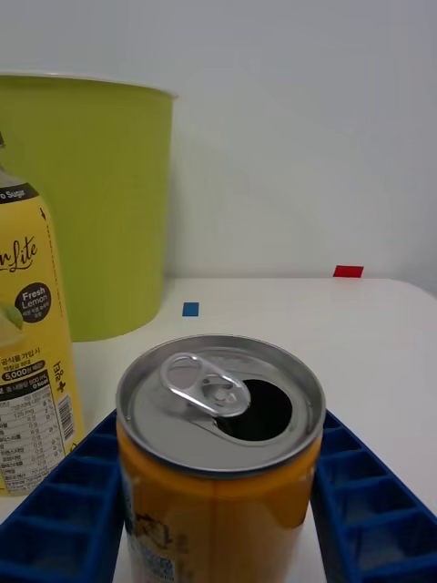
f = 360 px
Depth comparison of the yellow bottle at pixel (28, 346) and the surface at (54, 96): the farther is the surface at (54, 96).
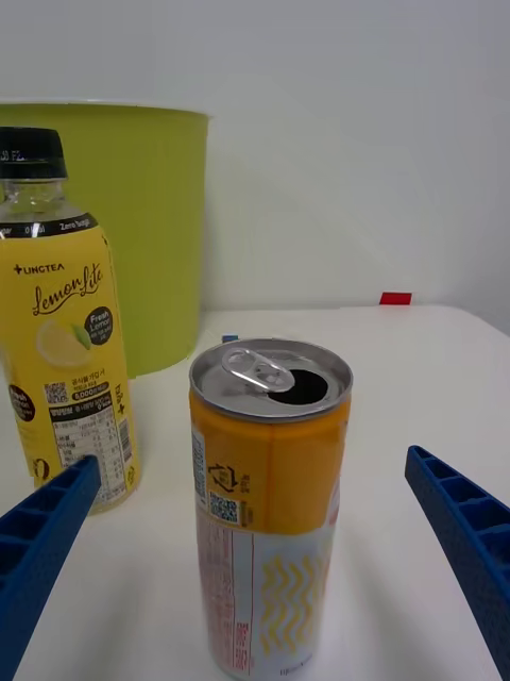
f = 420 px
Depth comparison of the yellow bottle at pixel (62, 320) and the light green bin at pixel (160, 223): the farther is the light green bin.
